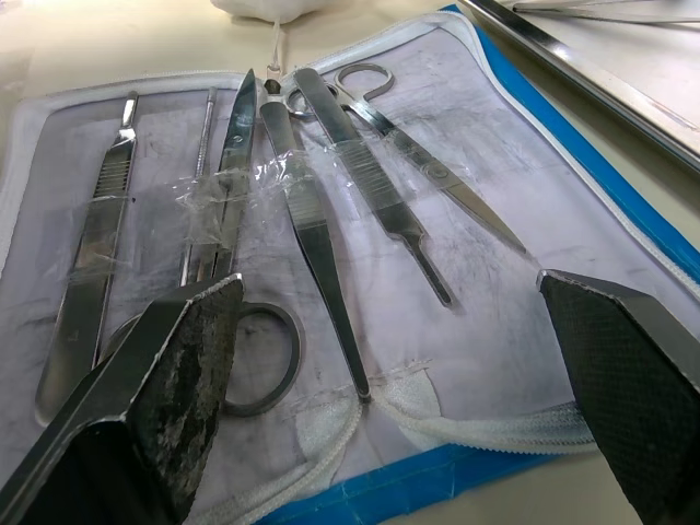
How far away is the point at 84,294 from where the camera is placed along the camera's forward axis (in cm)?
10.7

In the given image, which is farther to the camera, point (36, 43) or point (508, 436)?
point (36, 43)

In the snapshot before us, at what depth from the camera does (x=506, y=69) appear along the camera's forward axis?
0.166 metres

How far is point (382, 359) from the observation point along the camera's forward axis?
0.311ft

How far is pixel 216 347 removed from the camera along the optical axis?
0.280 ft

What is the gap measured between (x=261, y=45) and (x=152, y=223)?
0.410ft

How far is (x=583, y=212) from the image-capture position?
116 mm

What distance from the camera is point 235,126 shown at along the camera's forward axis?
148 millimetres

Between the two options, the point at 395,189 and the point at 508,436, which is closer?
the point at 508,436

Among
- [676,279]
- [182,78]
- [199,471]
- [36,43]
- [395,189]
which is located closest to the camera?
[199,471]

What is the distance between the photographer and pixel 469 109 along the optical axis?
15.0 cm

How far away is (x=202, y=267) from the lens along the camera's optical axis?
0.111 m

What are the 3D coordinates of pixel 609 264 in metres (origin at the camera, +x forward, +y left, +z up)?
(0.105, -0.065, -0.001)

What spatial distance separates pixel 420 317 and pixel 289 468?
0.141 feet

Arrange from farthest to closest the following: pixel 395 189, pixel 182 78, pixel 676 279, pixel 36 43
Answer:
pixel 36 43, pixel 182 78, pixel 395 189, pixel 676 279

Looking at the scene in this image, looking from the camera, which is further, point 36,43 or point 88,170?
point 36,43

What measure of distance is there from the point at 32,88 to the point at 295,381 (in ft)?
0.629

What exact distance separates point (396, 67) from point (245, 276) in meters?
0.115

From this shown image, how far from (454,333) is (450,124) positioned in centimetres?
8.0

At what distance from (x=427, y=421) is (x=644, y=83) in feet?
0.522

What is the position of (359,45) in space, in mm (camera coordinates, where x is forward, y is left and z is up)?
(183, -4, 92)

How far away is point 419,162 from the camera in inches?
5.21

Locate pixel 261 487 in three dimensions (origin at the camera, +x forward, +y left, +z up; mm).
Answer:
(79, 16, -42)
